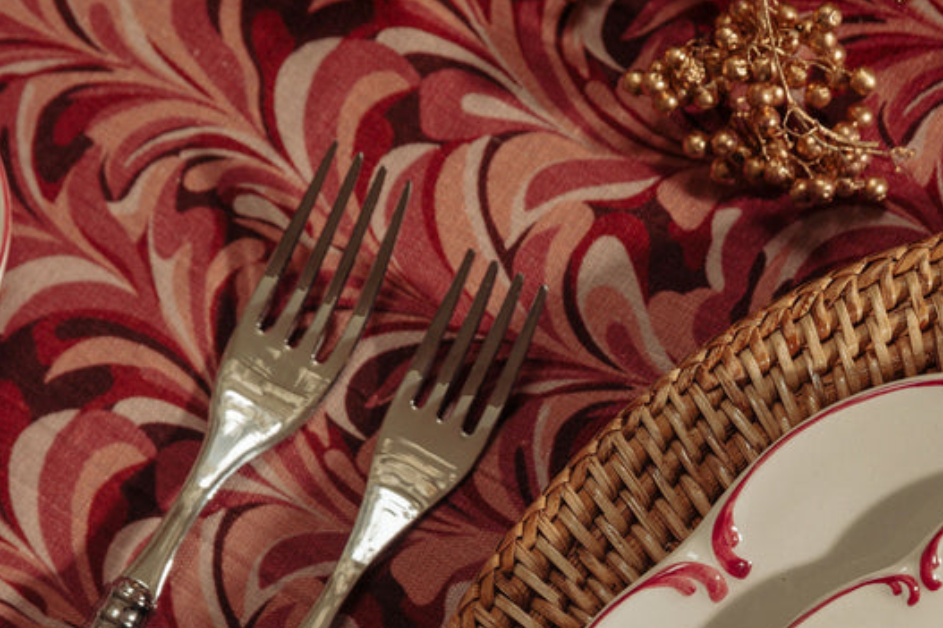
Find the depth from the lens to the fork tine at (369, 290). 44.5 centimetres.
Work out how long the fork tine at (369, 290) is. 4.7 centimetres.
